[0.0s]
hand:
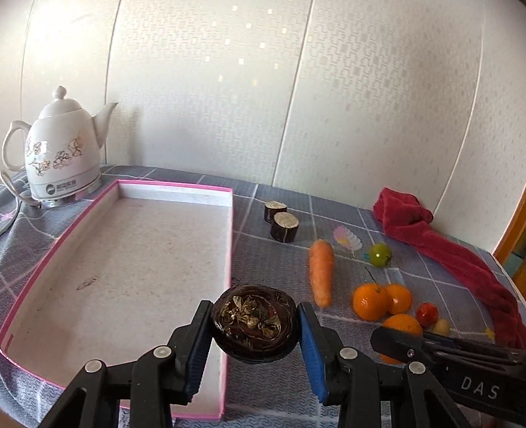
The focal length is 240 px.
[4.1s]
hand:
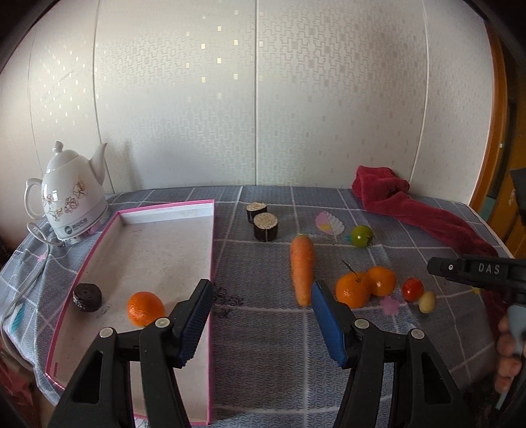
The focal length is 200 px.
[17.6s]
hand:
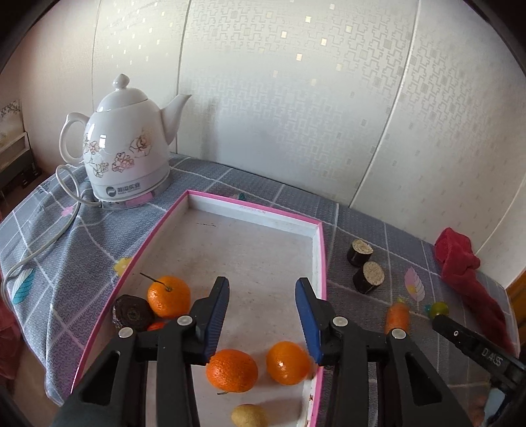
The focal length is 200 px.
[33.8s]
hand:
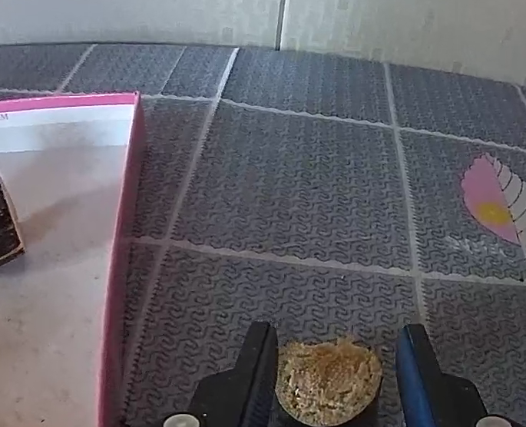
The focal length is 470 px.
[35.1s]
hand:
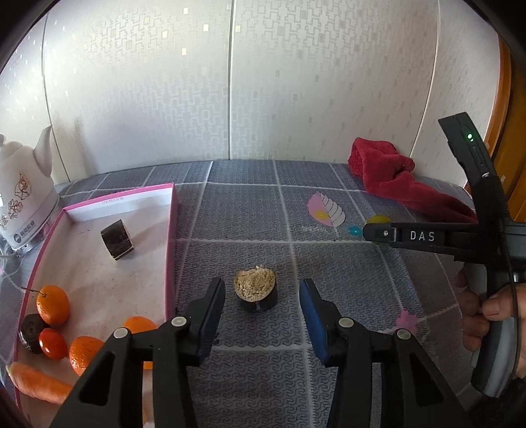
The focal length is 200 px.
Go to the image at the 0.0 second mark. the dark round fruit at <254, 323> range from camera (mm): 95
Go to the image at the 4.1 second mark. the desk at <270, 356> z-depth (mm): 155
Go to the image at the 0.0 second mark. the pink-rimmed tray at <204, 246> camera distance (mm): 265
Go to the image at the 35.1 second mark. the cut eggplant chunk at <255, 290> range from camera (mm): 140
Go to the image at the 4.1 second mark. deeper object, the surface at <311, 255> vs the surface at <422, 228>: surface at <422, 228>
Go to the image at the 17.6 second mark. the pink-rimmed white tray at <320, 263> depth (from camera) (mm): 211
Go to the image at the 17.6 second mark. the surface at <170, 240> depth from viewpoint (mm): 230
